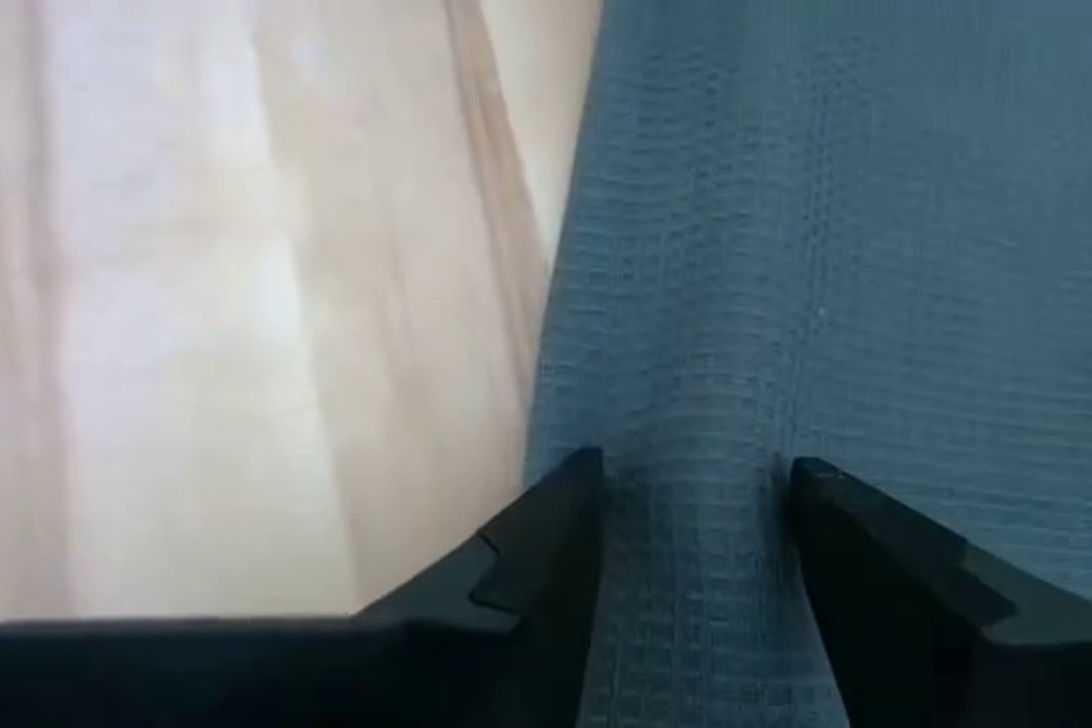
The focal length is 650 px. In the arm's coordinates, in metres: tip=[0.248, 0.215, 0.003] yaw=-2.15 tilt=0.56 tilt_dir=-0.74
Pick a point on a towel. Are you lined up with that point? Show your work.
Towel: pixel (688, 476)
Spot straight below the gripper: (702, 477)
Offset right in the image: about -0.002 m
Offset up in the image: about 0.000 m
Image right, in the arm's axes = (cos(yaw), sin(yaw)) = (cos(-2.15), sin(-2.15)) = (-0.547, -0.837)
Image up, in the arm's axes = (-sin(yaw), cos(yaw)) = (0.837, -0.547)
Move = offset right * image right + offset up * image up = -0.002 * (-0.547, -0.837) + 0.000 * (0.837, -0.547) = (0.001, 0.002) m
New position = tip + move = (0.248, 0.215) + (0.001, 0.002) = (0.249, 0.217) m
Length of the move = sqrt(0.001^2 + 0.002^2) = 0.002 m
Lined up (within 0.02 m)? 0.002 < 0.02, so yes
